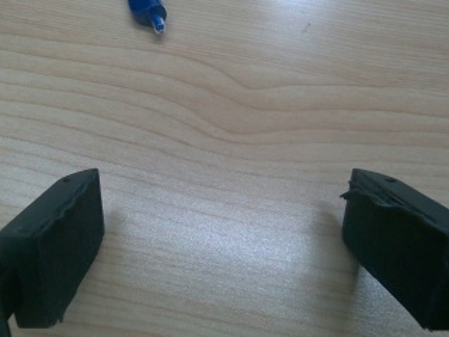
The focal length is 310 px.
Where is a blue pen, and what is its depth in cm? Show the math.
Location: (146, 17)
Edges: (133, 17), (166, 17)
Size in the image = 166 - 133 = 33 px
True size ≈ 1.7 cm
Distance from the camera = focal length × true size / size in the image = 310 × 1.7 / 33 = 16.0 cm
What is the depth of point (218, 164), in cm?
11.6
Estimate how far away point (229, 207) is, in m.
0.109
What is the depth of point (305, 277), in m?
0.098
